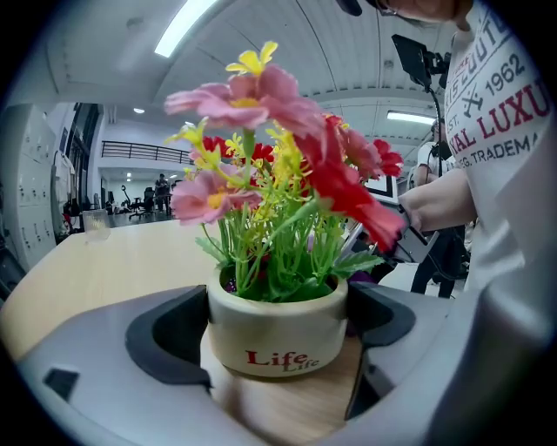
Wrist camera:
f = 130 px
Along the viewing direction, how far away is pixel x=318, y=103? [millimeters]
1972 millimeters.
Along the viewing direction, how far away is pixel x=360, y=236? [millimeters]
161 millimeters.
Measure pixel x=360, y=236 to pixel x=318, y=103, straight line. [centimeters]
303.7 centimeters.
